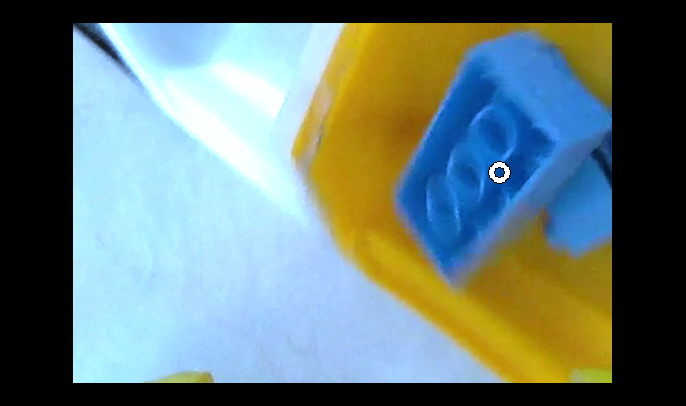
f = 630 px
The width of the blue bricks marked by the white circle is 4 centimetres.
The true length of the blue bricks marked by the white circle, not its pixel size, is 6 centimetres.
